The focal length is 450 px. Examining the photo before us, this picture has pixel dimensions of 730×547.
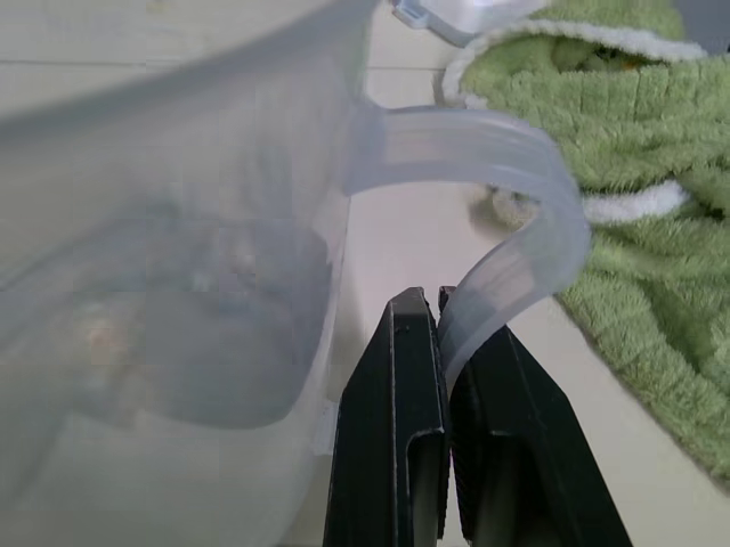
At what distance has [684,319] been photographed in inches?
6.01

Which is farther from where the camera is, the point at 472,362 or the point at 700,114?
the point at 700,114

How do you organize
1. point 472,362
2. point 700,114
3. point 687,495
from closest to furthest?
1. point 472,362
2. point 687,495
3. point 700,114

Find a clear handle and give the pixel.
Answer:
(554,214)

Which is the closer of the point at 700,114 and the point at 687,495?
the point at 687,495

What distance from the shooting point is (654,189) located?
0.513 ft

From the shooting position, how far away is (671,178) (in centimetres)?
16.1

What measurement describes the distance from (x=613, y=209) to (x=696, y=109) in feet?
0.331

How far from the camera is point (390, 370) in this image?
0.068 m

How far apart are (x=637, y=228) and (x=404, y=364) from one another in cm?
12.9

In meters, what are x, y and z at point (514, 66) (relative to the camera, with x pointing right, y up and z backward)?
(0.080, 0.107, -0.230)

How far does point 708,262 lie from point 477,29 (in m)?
0.188

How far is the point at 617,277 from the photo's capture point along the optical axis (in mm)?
163

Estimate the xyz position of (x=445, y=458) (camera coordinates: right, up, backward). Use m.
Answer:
(0.012, -0.025, -0.061)

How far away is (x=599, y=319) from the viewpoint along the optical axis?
15.8 cm

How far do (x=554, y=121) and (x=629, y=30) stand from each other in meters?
0.063

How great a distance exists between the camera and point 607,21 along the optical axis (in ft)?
0.716

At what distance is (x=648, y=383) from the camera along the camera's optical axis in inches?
5.78
